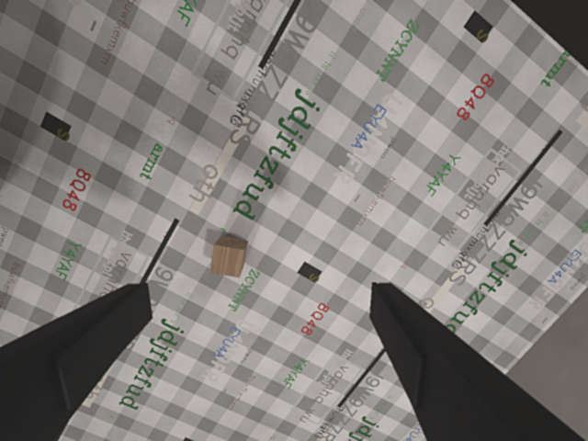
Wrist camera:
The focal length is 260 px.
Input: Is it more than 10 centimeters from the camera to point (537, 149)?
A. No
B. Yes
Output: B
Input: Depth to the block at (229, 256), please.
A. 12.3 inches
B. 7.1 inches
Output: B
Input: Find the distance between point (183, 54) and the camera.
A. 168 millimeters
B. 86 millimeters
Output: A
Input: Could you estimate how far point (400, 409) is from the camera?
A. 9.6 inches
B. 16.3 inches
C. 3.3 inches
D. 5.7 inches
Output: A
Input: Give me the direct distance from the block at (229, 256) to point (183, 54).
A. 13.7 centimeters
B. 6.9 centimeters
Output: A
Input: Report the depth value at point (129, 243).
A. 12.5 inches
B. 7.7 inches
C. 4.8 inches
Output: B
